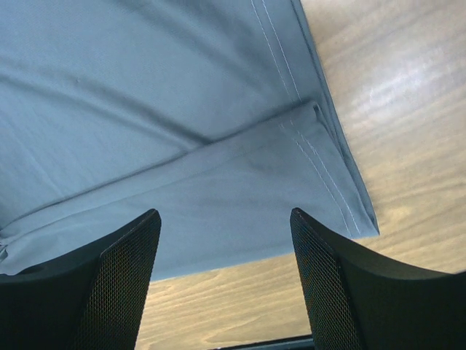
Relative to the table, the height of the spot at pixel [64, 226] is 0 centimeters.
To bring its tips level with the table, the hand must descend 8 centimeters.
